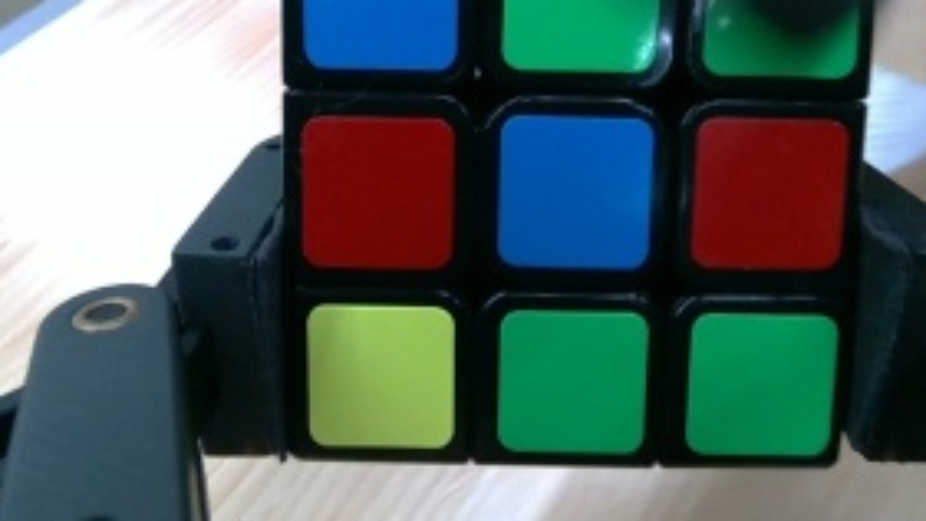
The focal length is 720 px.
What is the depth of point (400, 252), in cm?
8.1
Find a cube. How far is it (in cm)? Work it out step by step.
Pixel: (568, 173)
Endpoints: (499, 191), (650, 191)
Apparent size = 650 - 499 = 151 px
Actual size ~ 1.7 cm
Distance = focal length * actual size / apparent size = 720 * 1.7 / 151 = 8.1 cm
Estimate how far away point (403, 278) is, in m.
0.08
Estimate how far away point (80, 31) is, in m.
0.43
